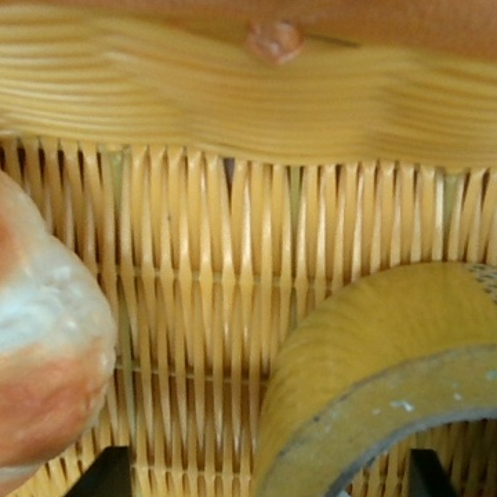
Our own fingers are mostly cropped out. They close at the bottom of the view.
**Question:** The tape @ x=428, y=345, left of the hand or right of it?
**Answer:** right

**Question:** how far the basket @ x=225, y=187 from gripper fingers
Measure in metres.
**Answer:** 0.091 m

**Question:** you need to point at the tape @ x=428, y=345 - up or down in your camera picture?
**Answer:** up

